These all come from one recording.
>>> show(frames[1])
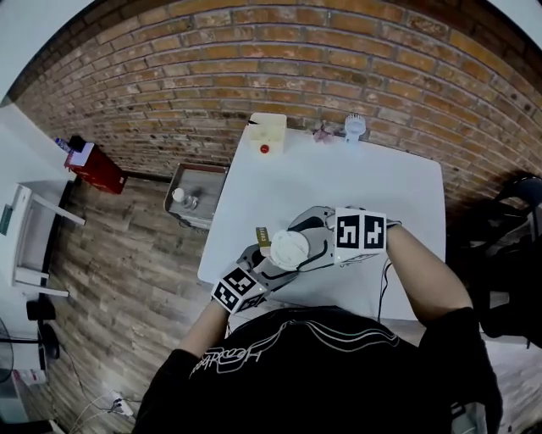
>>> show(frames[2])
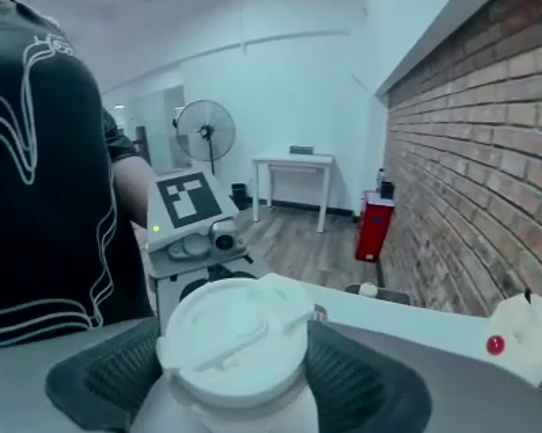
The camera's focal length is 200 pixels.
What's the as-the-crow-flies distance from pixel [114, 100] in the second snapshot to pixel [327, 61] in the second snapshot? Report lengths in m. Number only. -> 3.78
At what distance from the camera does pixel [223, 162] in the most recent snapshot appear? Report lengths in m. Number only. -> 2.78
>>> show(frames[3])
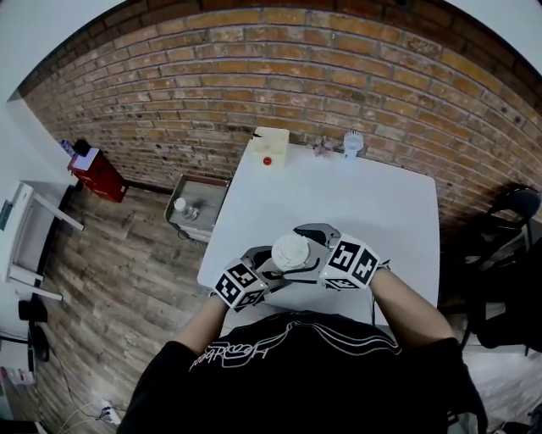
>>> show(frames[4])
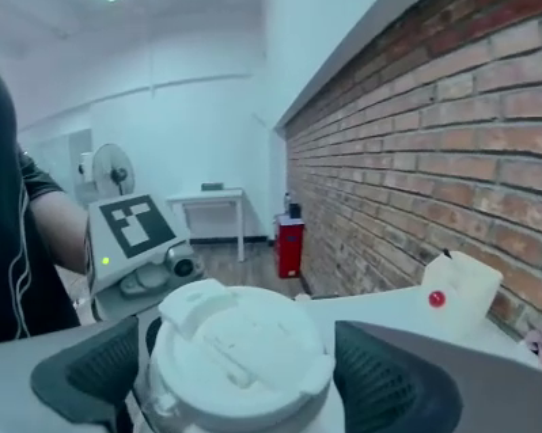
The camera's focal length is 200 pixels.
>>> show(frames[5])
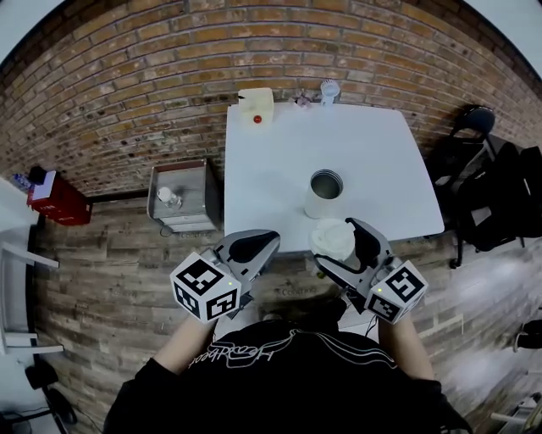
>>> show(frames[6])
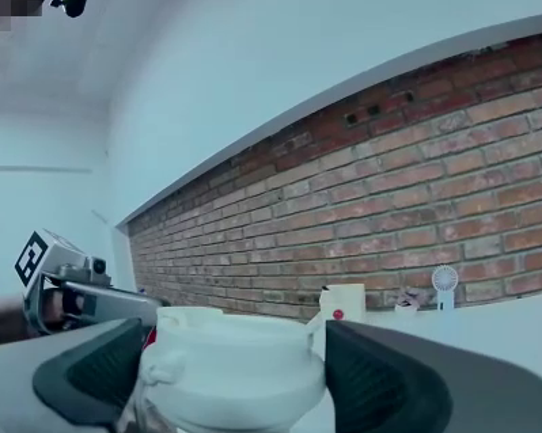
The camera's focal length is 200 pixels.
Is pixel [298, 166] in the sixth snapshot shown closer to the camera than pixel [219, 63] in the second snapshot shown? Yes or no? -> yes
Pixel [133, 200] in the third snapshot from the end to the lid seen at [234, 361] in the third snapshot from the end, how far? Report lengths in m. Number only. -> 0.14
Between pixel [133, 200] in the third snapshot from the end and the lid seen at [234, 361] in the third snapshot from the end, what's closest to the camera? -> lid seen at [234, 361] in the third snapshot from the end
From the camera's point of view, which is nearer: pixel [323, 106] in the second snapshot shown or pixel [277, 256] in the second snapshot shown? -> pixel [277, 256] in the second snapshot shown
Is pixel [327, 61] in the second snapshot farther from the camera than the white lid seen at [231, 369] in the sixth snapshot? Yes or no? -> yes
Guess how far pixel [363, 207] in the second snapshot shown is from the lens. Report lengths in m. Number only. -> 1.73
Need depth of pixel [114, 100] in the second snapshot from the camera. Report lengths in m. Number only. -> 2.90
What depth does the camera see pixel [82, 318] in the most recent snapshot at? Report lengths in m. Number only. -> 0.12
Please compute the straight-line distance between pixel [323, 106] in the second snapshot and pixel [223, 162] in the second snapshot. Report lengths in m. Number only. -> 1.50
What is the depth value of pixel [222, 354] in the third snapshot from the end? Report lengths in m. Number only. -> 0.08
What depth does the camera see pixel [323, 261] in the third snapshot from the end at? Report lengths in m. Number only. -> 1.29
